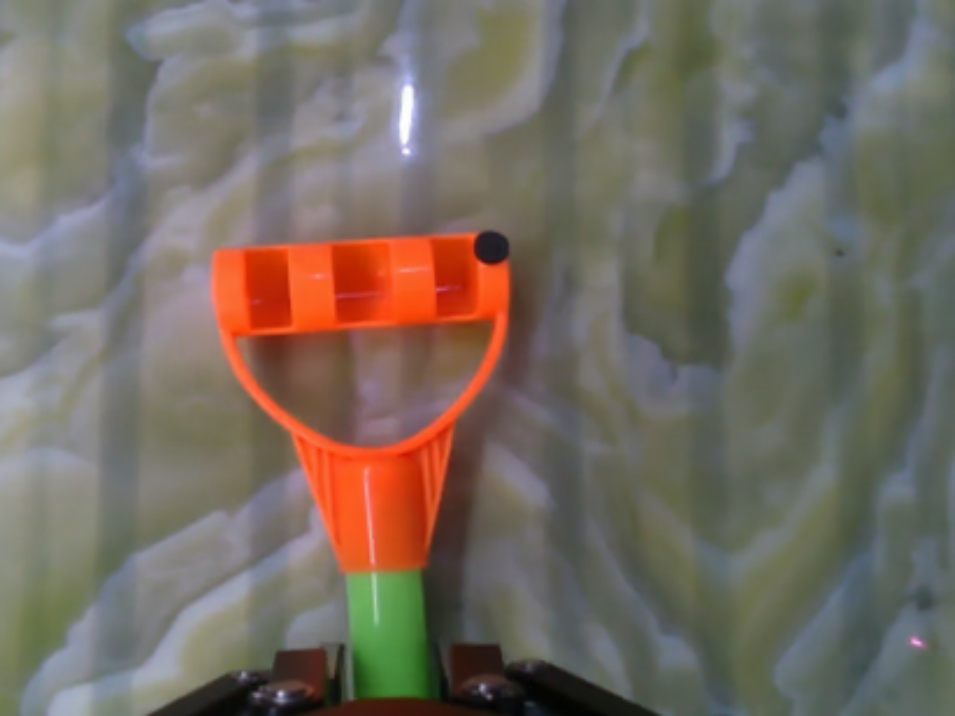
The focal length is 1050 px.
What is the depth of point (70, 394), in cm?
28.0
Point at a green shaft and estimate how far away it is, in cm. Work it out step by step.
Pixel: (386, 640)
Endpoints: (349, 639), (425, 632)
Apparent size = √((425 - 349)² + (639 - 632)²) = 76 px
Real size ≈ 1.7 cm
Distance = focal length × real size / apparent size = 1050 × 1.7 / 76 = 23.5 cm
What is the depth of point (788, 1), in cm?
30.3
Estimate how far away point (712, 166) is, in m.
0.296
